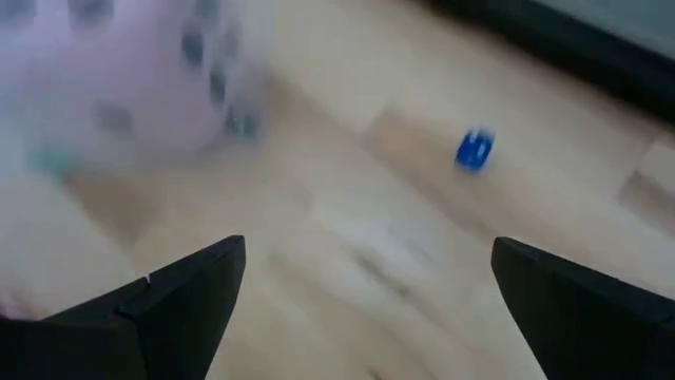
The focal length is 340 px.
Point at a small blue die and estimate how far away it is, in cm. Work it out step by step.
Pixel: (475, 149)
Opposite edges: (465, 169), (483, 129)
Span in the image = sqrt((483 - 465)^2 + (169 - 129)^2) = 44 px
Actual span: about 2.1 cm
Depth = focal length * actual span / span in the image = 340 * 2.1 / 44 = 16.2 cm
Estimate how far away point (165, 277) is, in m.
0.075
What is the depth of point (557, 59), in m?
0.181
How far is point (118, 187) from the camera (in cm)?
19.5
